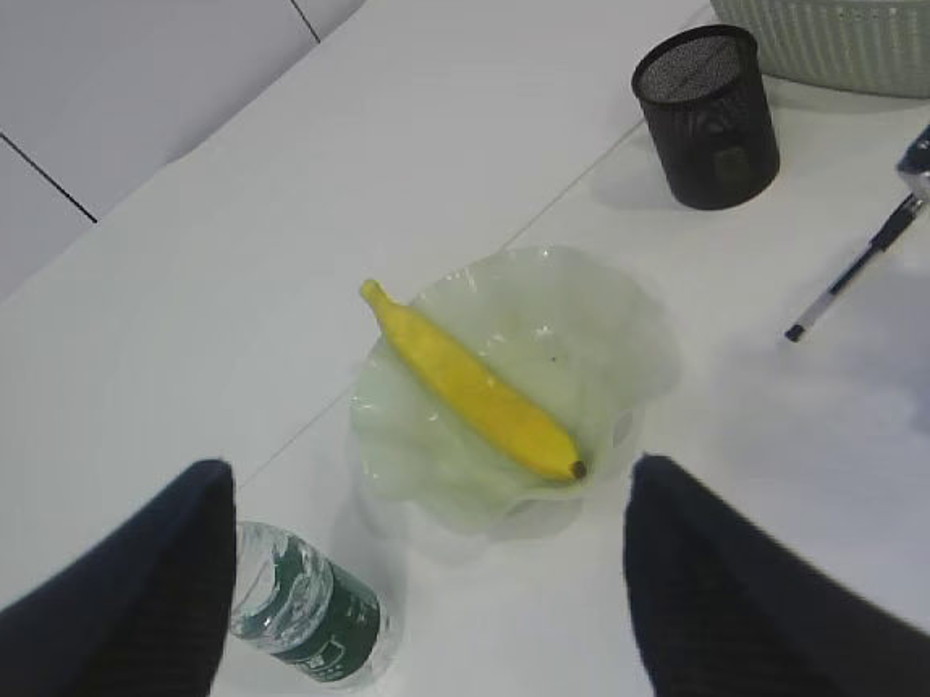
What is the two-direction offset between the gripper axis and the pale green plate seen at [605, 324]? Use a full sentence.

To center the pale green plate seen at [605, 324] on the tool axis, the gripper moves 12.6 cm right and 13.5 cm down.

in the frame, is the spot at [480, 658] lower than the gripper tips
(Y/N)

Y.

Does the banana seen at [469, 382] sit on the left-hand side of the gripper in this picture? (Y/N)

N

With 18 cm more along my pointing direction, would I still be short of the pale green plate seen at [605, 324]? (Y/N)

Y

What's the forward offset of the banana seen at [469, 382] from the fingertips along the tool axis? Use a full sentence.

The approach-axis offset between the TCP and the banana seen at [469, 382] is 40.0 cm.

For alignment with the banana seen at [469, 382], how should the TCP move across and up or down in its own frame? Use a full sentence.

In the end effector's frame, pointing the fingers straight at the banana seen at [469, 382] calls for a shift of 3.4 cm right and 17.7 cm down.

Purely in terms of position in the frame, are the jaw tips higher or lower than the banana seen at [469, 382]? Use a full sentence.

In the frame, the jaw tips appear lower than the banana seen at [469, 382].

